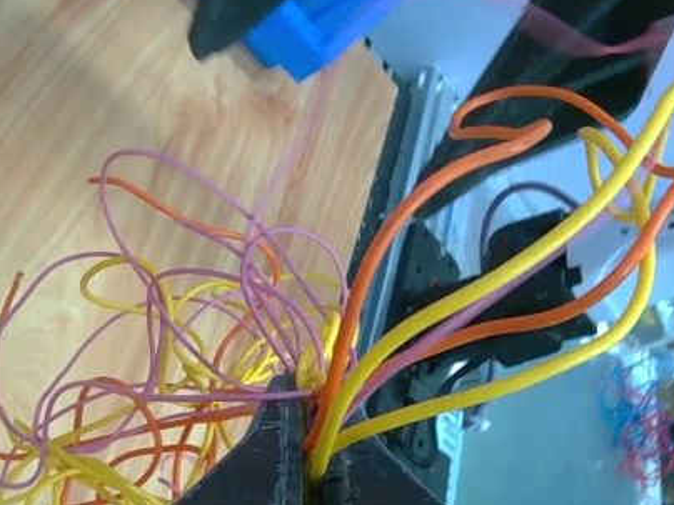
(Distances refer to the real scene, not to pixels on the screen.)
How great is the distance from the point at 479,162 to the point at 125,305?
0.805 feet

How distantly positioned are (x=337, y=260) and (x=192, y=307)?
147 millimetres

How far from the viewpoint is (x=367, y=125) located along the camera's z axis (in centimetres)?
62.8

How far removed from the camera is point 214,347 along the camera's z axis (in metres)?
0.415

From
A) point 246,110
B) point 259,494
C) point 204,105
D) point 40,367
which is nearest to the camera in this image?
point 259,494

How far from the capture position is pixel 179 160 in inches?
17.30

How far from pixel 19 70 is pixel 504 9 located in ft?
1.595

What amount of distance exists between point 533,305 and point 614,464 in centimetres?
45.5

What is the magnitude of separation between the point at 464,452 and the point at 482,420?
0.044 meters

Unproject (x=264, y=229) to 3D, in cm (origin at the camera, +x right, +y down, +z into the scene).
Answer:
(-4.6, -1.4, 45.7)

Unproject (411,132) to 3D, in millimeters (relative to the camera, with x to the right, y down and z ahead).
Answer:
(69, -112, 692)

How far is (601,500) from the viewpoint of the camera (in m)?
0.767

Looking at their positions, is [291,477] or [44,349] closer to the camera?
[291,477]

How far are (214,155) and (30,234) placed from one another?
0.485 feet

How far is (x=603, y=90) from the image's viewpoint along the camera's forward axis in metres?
0.212

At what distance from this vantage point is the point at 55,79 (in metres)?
0.388

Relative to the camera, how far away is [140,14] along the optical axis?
1.484ft

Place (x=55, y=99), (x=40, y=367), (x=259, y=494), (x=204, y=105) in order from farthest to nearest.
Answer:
1. (x=204, y=105)
2. (x=55, y=99)
3. (x=40, y=367)
4. (x=259, y=494)

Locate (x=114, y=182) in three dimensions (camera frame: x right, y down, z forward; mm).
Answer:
(-121, -38, 393)

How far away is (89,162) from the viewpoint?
38.8 centimetres

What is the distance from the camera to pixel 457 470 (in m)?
0.568

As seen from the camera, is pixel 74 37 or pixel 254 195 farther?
pixel 254 195

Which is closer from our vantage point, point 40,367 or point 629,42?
point 629,42
